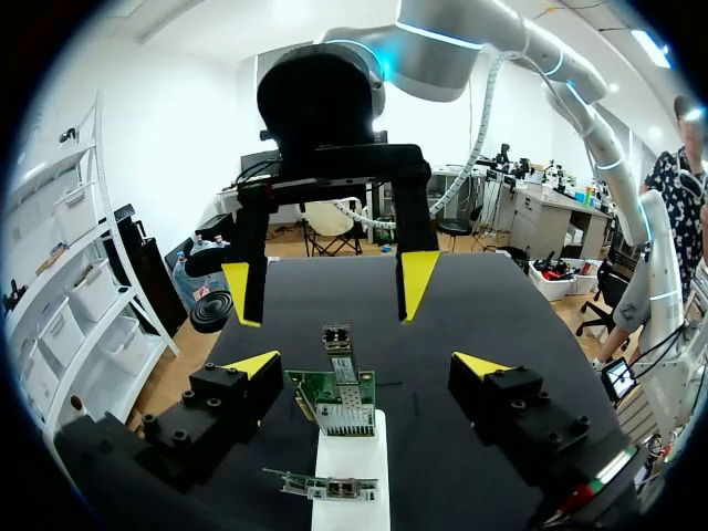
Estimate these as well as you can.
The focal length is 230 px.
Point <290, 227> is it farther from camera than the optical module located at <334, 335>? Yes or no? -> yes
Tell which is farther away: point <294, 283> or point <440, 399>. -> Point <294, 283> is the more distant one.
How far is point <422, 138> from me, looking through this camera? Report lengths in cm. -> 238.6 cm from the camera.
